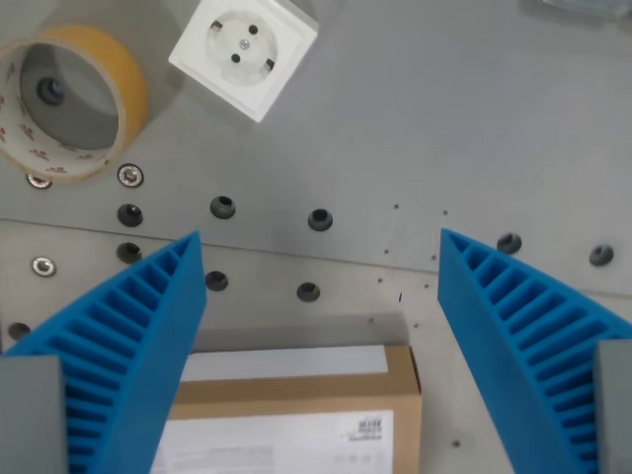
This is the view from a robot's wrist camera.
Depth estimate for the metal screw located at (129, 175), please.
41.6 cm.
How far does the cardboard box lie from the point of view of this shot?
42.9 cm.
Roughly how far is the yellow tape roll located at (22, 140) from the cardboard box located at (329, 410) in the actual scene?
27.1 cm.
